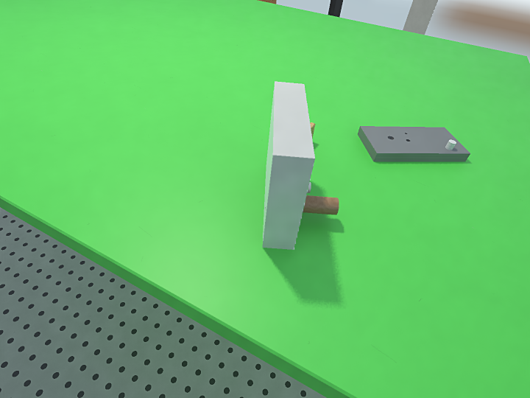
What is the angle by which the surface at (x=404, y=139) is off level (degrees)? 2
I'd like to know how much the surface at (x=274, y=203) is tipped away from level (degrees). 90
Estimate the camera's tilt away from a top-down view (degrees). 47
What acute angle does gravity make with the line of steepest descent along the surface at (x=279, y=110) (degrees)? 90
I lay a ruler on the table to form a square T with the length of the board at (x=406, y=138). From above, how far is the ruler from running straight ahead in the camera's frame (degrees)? 6
